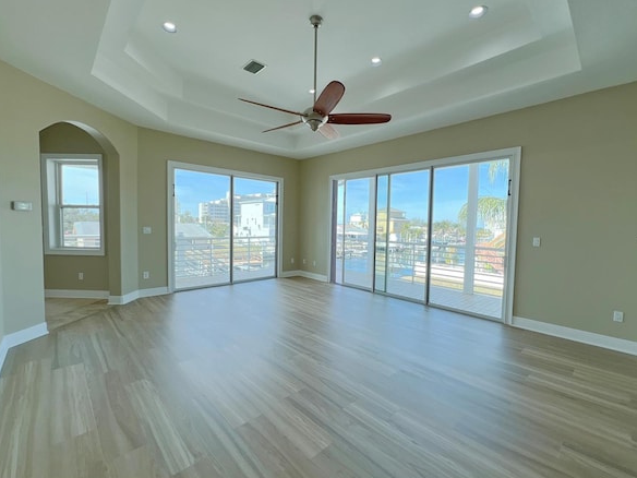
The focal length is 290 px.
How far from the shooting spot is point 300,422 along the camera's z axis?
1.95 metres

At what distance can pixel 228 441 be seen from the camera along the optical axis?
1.79 meters

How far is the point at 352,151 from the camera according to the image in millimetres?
6022

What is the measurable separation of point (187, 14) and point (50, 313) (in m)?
4.30

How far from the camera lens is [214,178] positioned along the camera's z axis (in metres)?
5.95

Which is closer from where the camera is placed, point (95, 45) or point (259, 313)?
point (95, 45)

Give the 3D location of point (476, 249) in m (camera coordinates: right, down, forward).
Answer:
(3.02, 0.20, 5.37)

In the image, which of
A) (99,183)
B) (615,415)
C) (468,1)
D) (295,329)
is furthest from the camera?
(99,183)

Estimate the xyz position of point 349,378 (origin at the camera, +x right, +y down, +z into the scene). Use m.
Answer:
(0.28, 1.21, 2.50)

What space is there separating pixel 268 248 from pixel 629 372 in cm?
611

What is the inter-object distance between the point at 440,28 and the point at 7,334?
5.52 m

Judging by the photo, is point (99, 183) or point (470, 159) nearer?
point (470, 159)

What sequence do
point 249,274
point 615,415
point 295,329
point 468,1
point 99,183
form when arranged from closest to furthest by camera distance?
point 615,415 → point 468,1 → point 295,329 → point 99,183 → point 249,274

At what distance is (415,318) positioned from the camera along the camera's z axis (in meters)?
4.10

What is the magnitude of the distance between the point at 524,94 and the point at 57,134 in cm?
697

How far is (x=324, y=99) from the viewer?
8.85ft

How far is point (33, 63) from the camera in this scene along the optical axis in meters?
2.99

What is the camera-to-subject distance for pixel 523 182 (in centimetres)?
370

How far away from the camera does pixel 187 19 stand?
9.70ft

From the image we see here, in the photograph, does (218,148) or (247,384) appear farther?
(218,148)

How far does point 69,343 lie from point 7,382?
802mm

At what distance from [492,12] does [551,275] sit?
3.03 meters

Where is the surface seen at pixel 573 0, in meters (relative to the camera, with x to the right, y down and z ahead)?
(1.77, -1.65, 1.93)
